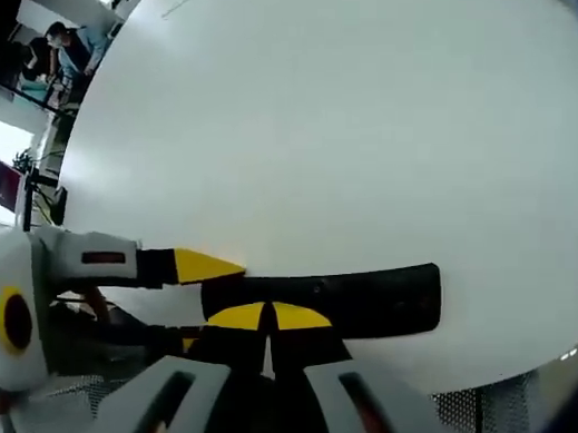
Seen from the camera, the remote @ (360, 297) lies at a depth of 12.1 cm.
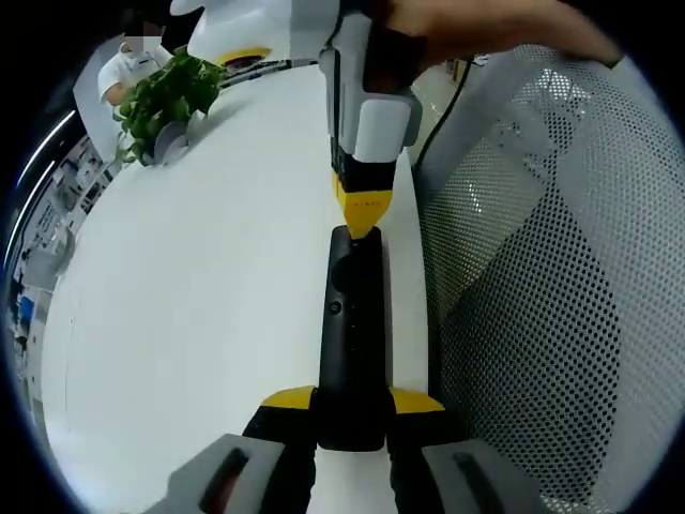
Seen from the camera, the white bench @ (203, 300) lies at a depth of 16.3 cm.
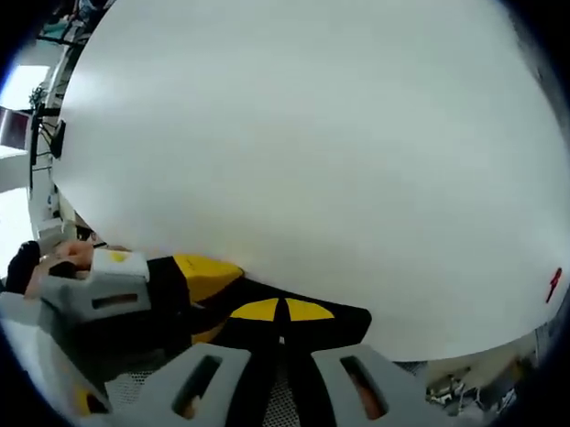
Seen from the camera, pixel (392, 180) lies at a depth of 11.1 cm.
